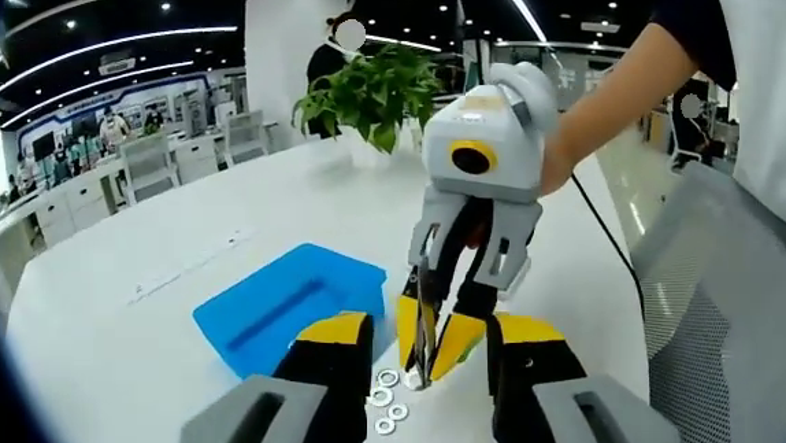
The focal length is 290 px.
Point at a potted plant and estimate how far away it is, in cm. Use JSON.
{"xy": [384, 88], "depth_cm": 62.0}
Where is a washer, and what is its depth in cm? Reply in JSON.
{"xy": [381, 397], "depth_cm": 17.9}
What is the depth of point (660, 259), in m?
0.279
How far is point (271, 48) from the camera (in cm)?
264.3
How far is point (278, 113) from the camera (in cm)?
279.0
